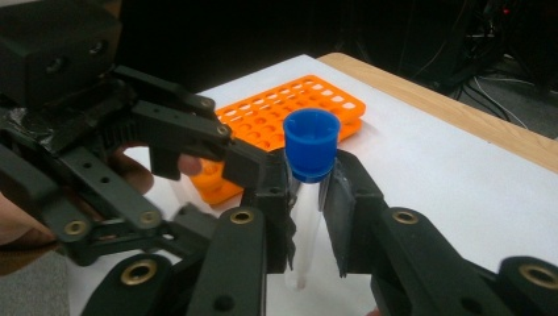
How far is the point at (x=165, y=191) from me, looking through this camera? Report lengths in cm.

It's about 36 cm away.

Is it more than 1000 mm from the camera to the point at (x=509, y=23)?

Yes

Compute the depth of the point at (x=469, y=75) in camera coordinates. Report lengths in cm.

Around 161 cm.

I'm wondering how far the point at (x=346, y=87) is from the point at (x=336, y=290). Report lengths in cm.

Estimated: 36 cm.

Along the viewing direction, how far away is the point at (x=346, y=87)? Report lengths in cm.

Around 51 cm.

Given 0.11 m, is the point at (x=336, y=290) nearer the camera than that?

No

